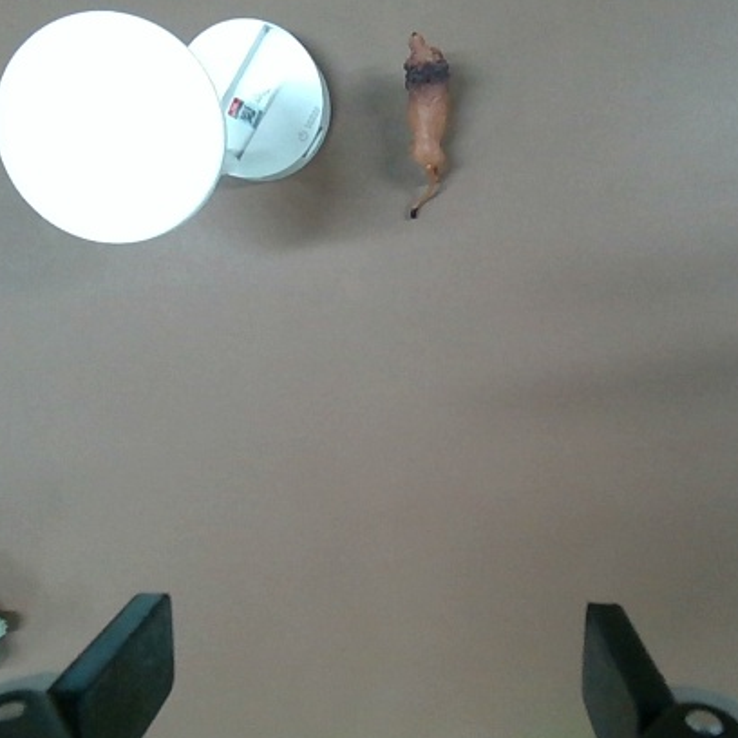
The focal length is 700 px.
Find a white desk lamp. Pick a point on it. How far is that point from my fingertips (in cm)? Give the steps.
Where the fingertips would meet: pixel (379, 643), depth: about 16.4 cm
White desk lamp: pixel (122, 122), depth: about 36.8 cm
Ahead = object depth - fingertip depth = 36.8 - 16.4 = 20.4 cm
Right of the fingertips: about -14.9 cm
Down from the fingertips: about -19.8 cm
Total distance = sqrt(ahead^2 + right^2 + down^2) = sqrt(20.4^2 + (-14.9)^2 + (-19.8)^2) = 32.1 cm
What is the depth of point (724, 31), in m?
0.556
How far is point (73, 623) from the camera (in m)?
0.675
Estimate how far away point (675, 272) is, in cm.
59.6
